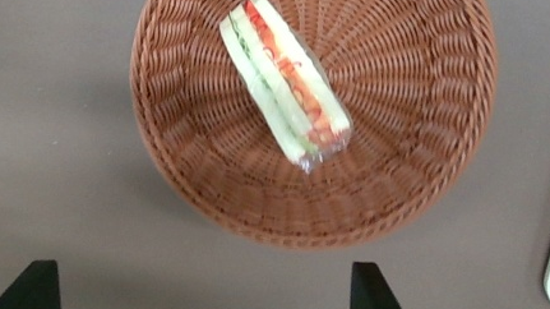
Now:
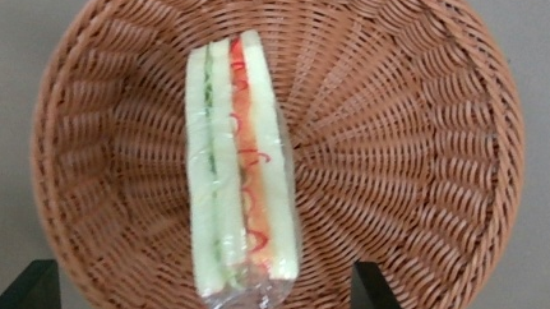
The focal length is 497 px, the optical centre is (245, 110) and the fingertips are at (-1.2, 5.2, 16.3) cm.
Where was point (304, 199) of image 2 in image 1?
[343, 94]
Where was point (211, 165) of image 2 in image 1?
[265, 84]
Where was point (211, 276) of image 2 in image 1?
[294, 148]
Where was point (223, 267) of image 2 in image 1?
[300, 138]
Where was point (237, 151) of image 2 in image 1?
[278, 69]
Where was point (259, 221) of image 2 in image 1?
[310, 102]
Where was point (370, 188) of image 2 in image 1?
[386, 66]
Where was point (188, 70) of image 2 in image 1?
[223, 36]
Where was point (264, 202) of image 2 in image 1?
[308, 88]
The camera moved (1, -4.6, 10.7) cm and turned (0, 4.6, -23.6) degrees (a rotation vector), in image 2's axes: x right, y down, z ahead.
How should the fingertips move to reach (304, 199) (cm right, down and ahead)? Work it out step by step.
Same point in image 1: (343, 94)
Lens distortion: small
Corrected for the turn = (343, 94) rotated by (0, -4.6, 23.6) degrees = (301, 126)
Parallax in y = 126 - 199 = -73 px
Pixels from centre = 126 - 110 = 16 px
Depth = (focal length · move down - pixels from centre · move ahead) / parallax = (497 · (-4.6) - 16 · 10.7) / (-73) = (-2286.2 - 171.2) / (-73) = -2457.4 / (-73) = 33.7 cm
Right of the camera = (x - centre x) · depth / focal length = (304 - 245) · 33.7 / 497 = 4.0 cm
Down from the camera = (y - centre y) · depth / focal length = (199 - 110) · 33.7 / 497 = 6.0 cm
From the fingertips = (right, down, depth) - fingertips = (4.0, 6.0, 33.7) - (-1.2, 5.2, 16.3) = (5.2, 0.8, 17.4) cm
Between the fingers? no
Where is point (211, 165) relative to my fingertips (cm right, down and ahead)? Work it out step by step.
Same point in image 1: (265, 84)
Lens distortion: small
Corrected for the turn = (265, 84) rotated by (0, -4.6, 23.6) degrees = (235, 86)
Parallax in y = 86 - 165 = -79 px
Pixels from centre = 86 - 110 = -24 px
Depth = (focal length · move down - pixels from centre · move ahead) / parallax = (497 · (-4.6) - (-24) · 10.7) / (-79) = (-2286.2 - (-256.8)) / (-79) = -2029.4 / (-79) = 25.7 cm
Right of the camera = (x - centre x) · depth / focal length = (211 - 245) · 25.7 / 497 = -1.8 cm
Down from the camera = (y - centre y) · depth / focal length = (165 - 110) · 25.7 / 497 = 2.8 cm
From the fingertips = (right, down, depth) - fingertips = (-1.8, 2.8, 25.7) - (-1.2, 5.2, 16.3) = (-0.6, -2.4, 9.4) cm
Between the fingers? no
